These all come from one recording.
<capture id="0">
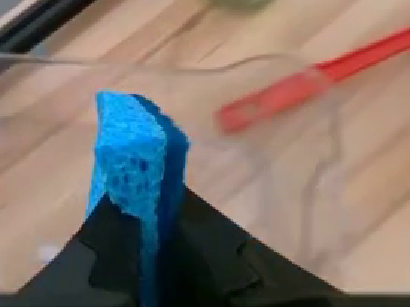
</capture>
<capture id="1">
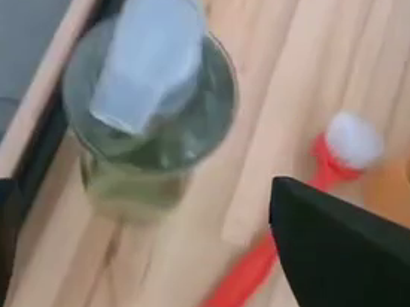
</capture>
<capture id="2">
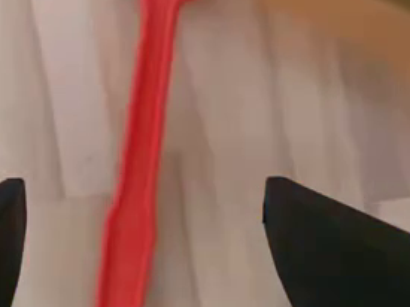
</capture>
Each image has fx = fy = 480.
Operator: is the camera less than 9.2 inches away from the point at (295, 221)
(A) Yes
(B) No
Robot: A
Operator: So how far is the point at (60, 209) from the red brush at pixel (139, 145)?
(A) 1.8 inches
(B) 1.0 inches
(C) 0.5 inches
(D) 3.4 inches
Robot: A
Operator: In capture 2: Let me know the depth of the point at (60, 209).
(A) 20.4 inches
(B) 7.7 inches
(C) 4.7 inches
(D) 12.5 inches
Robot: B
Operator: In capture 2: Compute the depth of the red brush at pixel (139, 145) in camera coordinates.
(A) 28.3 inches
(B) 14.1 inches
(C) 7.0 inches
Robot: C
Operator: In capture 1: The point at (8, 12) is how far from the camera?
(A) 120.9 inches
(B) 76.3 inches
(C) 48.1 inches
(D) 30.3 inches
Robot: C
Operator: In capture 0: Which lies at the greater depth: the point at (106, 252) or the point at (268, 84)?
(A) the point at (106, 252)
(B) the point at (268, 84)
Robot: B
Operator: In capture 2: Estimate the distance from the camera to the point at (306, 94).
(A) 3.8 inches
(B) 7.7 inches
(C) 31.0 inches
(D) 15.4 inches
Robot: B
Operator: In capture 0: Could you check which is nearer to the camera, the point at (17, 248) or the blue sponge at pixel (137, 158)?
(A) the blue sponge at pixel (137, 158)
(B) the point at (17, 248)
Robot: A
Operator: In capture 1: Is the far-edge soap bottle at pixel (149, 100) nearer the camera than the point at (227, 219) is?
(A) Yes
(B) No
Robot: A
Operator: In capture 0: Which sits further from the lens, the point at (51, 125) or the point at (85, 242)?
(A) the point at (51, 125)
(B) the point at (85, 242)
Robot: A
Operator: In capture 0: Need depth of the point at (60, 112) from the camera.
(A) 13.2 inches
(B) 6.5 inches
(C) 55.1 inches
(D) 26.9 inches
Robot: A
